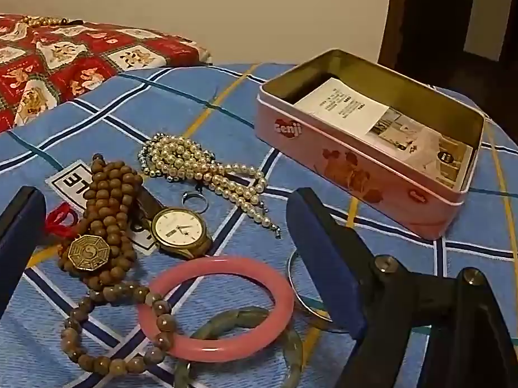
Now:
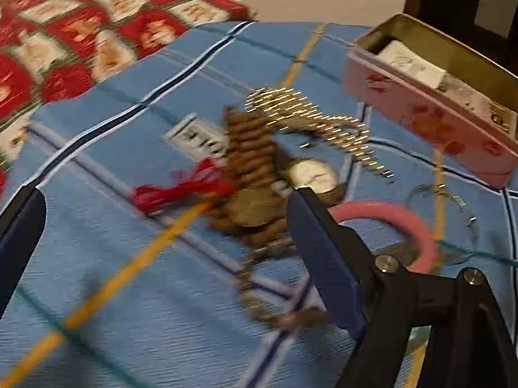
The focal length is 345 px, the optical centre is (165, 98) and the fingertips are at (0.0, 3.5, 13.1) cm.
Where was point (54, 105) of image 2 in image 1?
out of view
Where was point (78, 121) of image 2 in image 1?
out of view
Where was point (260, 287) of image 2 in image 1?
[89, 327]
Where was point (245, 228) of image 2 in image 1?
[82, 271]
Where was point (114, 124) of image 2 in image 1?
[4, 167]
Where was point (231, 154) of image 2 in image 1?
[88, 201]
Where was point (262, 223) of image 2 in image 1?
[94, 269]
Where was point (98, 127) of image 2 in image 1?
out of view
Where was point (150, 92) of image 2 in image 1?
[47, 139]
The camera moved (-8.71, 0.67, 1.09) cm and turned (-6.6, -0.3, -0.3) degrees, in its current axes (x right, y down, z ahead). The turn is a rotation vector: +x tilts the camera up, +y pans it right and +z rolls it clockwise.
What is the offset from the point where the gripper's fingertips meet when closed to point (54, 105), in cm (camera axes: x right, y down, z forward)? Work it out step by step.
Same point in image 1: out of view, so can't triangulate
Depth ≈ 24.1 cm
Right of the camera ≈ -8.0 cm
Down from the camera ≈ 0.6 cm
Offset = (right, down, depth) - fingertips = (-8.0, 0.6, 24.1) - (0.0, 3.5, 13.1) = (-8.0, -2.9, 11.0) cm
Between the fingers? no
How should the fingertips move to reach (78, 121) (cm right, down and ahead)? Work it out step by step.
Same point in image 1: out of view, so can't triangulate
Depth ≈ 22.9 cm
Right of the camera = (x - centre x) × depth / focal length = (78 - 165) × 22.9 / 345 = -5.8 cm
Down from the camera = (y - centre y) × depth / focal length = (121 - 98) × 22.9 / 345 = 1.5 cm
Offset = (right, down, depth) - fingertips = (-5.8, 1.5, 22.9) - (0.0, 3.5, 13.1) = (-5.8, -2.0, 9.8) cm
Between the fingers? no
